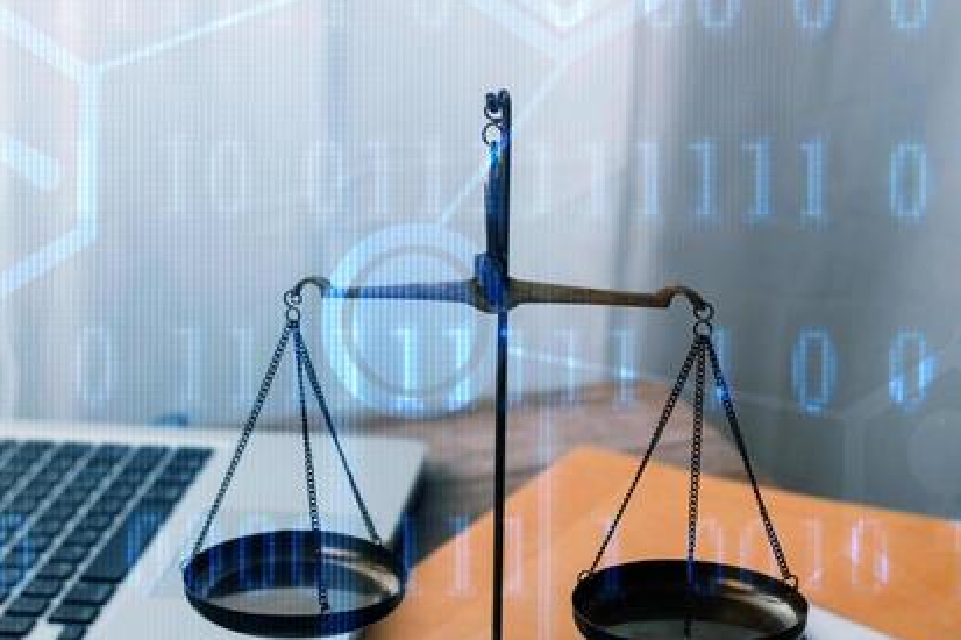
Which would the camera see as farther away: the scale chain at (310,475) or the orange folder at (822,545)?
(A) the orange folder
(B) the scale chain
A
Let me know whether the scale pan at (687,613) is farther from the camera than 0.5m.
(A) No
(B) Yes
B
